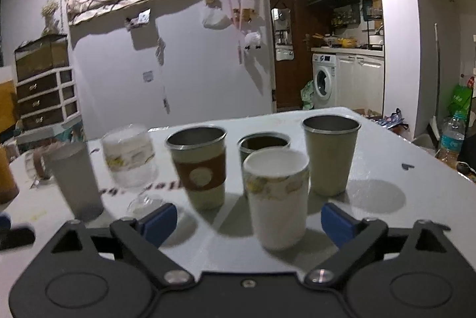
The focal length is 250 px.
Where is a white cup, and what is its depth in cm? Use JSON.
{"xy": [276, 172], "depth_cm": 21.9}
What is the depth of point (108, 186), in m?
0.41
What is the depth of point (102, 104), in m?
1.21
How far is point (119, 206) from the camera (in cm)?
35.1
